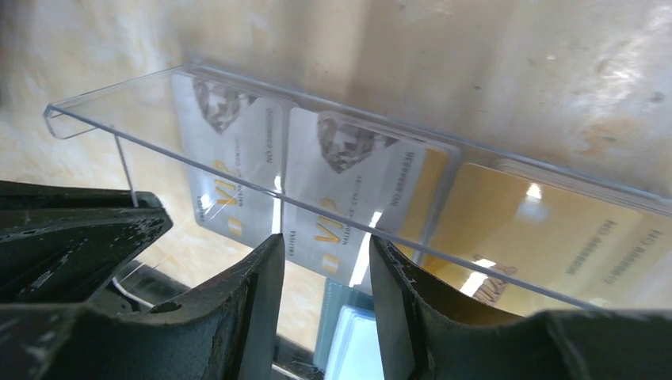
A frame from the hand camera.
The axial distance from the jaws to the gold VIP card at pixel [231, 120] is 4 centimetres.
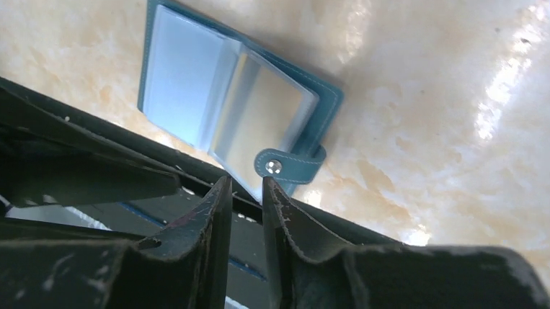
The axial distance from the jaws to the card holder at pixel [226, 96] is 9 centimetres.
